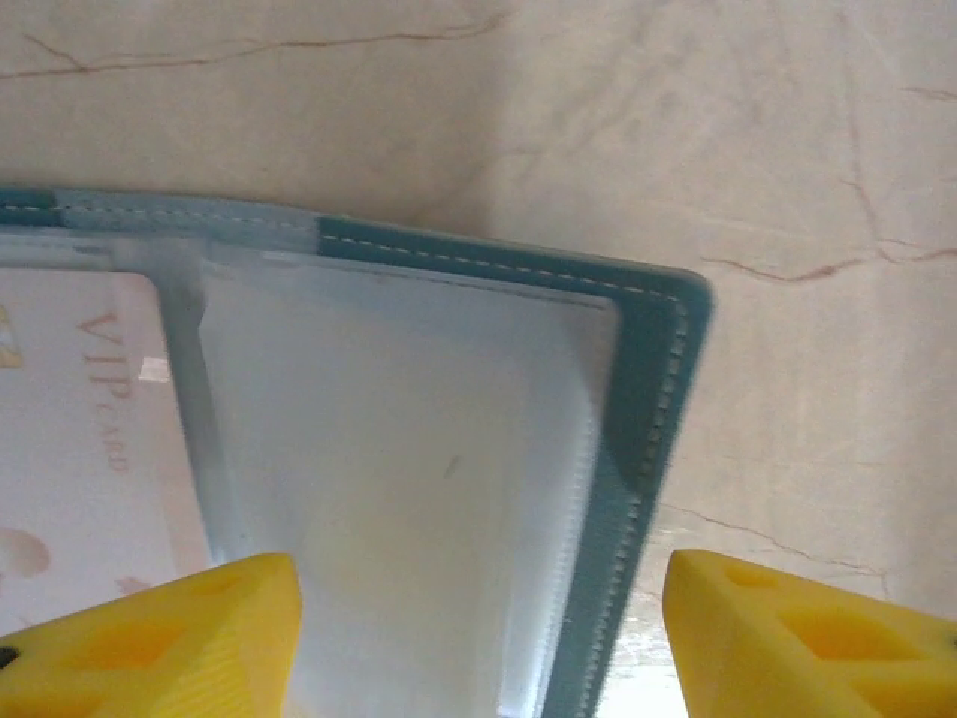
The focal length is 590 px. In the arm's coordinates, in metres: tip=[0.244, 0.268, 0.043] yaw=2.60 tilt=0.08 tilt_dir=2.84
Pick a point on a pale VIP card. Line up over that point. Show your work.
Pale VIP card: pixel (100, 524)
Where the gripper would land: (468, 475)
Gap right in the picture ≈ -0.076 m
Gap up in the picture ≈ -0.008 m
Picture right, in the arm's axes = (cos(yaw), sin(yaw)) = (cos(2.60), sin(2.60)) = (-0.857, 0.516)
Picture up, in the arm's axes = (-sin(yaw), cos(yaw)) = (-0.516, -0.857)
Move = gap right * picture right + gap up * picture up = -0.076 * (-0.857, 0.516) + (-0.008) * (-0.516, -0.857) = (0.069, -0.032) m
New position = tip + move = (0.244, 0.268) + (0.069, -0.032) = (0.313, 0.236) m
Distance to move = sqrt(0.069^2 + (-0.032)^2) = 0.076 m
Lined up before moving (within 0.02 m)? 0.076 >= 0.02, so no
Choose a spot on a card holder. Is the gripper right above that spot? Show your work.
Card holder: pixel (434, 418)
Where the gripper would land: (468, 475)
Gap right in the picture ≈ -0.007 m
Gap up in the picture ≈ 0.013 m
Picture right, in the arm's axes = (cos(yaw), sin(yaw)) = (cos(2.60), sin(2.60)) = (-0.857, 0.516)
Picture up, in the arm's axes = (-sin(yaw), cos(yaw)) = (-0.516, -0.857)
Move = gap right * picture right + gap up * picture up = -0.007 * (-0.857, 0.516) + 0.013 * (-0.516, -0.857) = (-0.001, -0.015) m
New position = tip + move = (0.244, 0.268) + (-0.001, -0.015) = (0.243, 0.253) m
Distance to move = sqrt((-0.001)^2 + (-0.015)^2) = 0.015 m
Lined up (within 0.02 m)? 0.015 < 0.02, so yes
